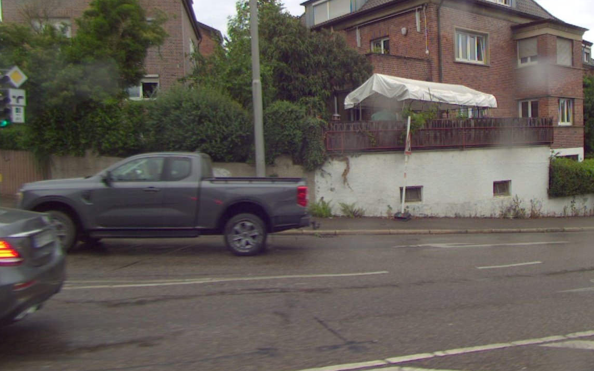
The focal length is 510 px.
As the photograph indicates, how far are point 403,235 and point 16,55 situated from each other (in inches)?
503

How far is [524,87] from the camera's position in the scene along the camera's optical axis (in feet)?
78.0

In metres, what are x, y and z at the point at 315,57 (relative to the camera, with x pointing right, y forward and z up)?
(0.69, 18.83, 4.56)

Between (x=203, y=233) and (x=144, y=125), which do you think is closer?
(x=203, y=233)

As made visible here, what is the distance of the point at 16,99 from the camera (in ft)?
47.6

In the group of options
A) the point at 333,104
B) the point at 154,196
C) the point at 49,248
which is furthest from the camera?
the point at 333,104

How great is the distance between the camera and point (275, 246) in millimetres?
9592

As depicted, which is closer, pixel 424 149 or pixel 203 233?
pixel 203 233

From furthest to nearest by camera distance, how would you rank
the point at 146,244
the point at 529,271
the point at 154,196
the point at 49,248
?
1. the point at 146,244
2. the point at 154,196
3. the point at 529,271
4. the point at 49,248

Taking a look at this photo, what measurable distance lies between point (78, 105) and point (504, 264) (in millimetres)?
13203

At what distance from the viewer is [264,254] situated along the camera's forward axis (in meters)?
9.57

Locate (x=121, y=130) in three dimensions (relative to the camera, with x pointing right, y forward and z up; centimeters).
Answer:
(-522, 1605, 161)

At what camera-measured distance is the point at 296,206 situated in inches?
374

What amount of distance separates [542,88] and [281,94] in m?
13.0

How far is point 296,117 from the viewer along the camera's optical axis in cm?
1557

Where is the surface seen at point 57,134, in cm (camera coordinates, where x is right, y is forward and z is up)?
(-742, 1692, 155)

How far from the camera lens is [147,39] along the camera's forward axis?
53.9 ft

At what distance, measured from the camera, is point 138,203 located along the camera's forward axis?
9424mm

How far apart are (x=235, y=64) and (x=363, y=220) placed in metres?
7.04

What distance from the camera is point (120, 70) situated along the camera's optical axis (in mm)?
16406

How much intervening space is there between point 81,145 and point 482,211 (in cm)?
1294

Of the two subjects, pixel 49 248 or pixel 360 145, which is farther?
pixel 360 145

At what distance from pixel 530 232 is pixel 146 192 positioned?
10419 millimetres
